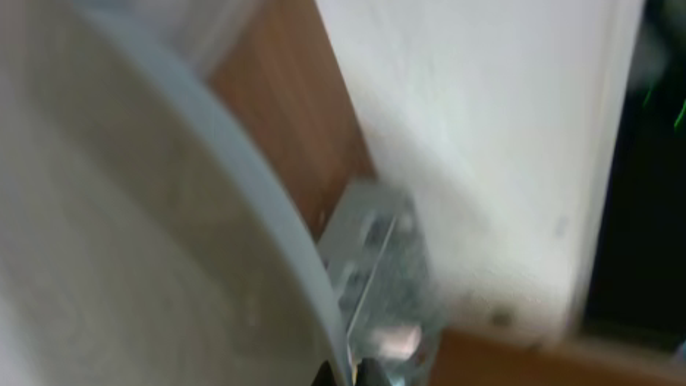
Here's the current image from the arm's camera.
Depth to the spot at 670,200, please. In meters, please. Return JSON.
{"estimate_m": 1.017}
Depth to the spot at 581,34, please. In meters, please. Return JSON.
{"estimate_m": 0.540}
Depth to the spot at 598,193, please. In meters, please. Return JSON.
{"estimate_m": 0.725}
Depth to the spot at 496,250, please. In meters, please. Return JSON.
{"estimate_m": 0.929}
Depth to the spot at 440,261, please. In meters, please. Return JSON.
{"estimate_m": 1.047}
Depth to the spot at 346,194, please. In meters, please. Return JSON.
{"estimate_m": 0.801}
